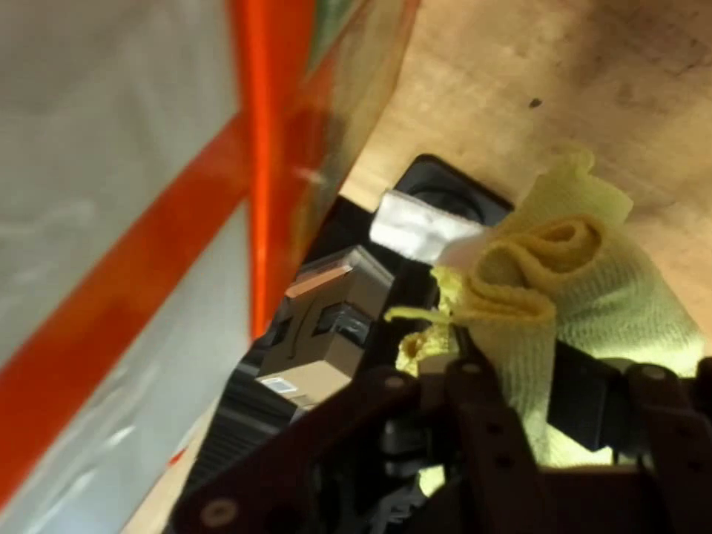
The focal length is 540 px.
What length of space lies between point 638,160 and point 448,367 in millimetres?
223

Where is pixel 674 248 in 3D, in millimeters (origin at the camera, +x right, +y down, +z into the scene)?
(198, -11, 326)

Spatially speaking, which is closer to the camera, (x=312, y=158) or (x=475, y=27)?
(x=312, y=158)

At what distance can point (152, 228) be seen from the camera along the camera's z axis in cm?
10.2

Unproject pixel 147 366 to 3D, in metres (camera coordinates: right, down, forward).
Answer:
(-0.047, 0.022, 0.126)

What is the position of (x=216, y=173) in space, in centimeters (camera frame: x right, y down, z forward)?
(-2.9, -2.0, 11.6)

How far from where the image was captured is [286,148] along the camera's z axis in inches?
5.83

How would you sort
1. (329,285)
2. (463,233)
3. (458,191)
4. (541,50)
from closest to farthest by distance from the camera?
1. (463,233)
2. (541,50)
3. (458,191)
4. (329,285)

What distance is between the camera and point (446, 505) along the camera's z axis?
8.6cm

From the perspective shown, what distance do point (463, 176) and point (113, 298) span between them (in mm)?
276

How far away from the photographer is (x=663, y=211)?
0.308 metres

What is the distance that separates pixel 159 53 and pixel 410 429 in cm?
8.6

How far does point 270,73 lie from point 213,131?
0.062 feet

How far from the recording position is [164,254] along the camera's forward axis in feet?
0.362

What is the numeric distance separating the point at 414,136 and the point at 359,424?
0.258m

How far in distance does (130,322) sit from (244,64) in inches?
2.15

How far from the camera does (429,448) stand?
12.2 cm

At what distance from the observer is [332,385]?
1042 mm

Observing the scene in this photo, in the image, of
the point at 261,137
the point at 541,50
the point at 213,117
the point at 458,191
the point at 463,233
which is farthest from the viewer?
the point at 458,191

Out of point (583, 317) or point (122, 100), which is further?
point (583, 317)

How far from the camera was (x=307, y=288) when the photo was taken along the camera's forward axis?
1200 mm

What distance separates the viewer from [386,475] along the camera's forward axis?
0.401 feet

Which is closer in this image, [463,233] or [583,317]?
[583,317]
